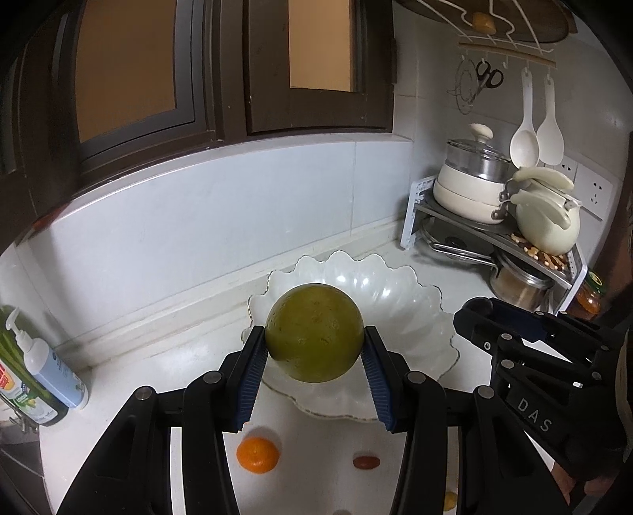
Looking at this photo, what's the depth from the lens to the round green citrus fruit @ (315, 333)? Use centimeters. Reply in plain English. The range from the camera to the round green citrus fruit @ (315, 333) is 9.7 cm.
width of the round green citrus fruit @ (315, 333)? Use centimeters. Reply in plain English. Edge to edge, the round green citrus fruit @ (315, 333) spans 4.5 cm.
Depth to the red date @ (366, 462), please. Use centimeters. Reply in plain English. The depth at the red date @ (366, 462) is 19.9 cm.
